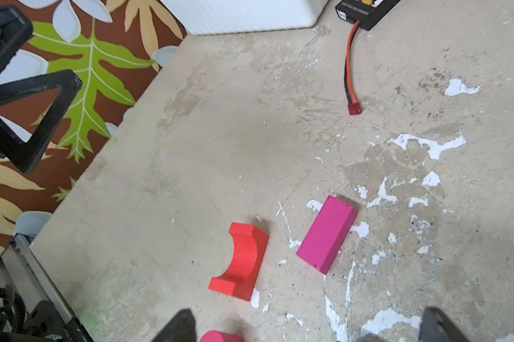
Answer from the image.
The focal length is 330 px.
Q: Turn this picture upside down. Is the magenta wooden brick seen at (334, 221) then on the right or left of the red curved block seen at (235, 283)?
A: left
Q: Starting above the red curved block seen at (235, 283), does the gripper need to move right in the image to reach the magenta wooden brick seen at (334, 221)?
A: yes
